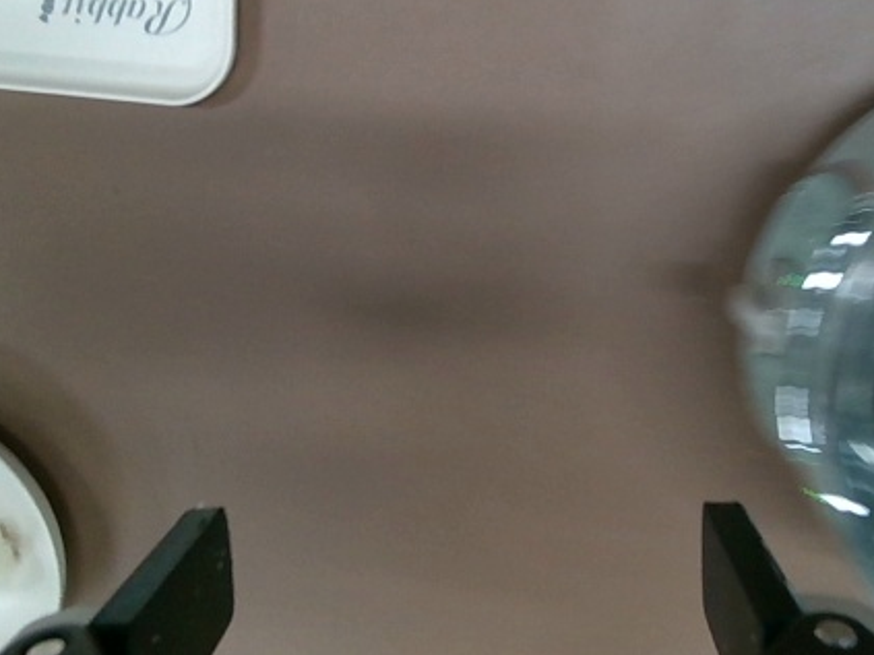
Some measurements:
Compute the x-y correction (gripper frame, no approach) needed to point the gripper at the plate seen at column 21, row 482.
Left: 28.1 cm / down: 12.6 cm.
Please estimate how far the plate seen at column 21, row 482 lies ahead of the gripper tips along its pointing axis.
Around 29.6 cm.
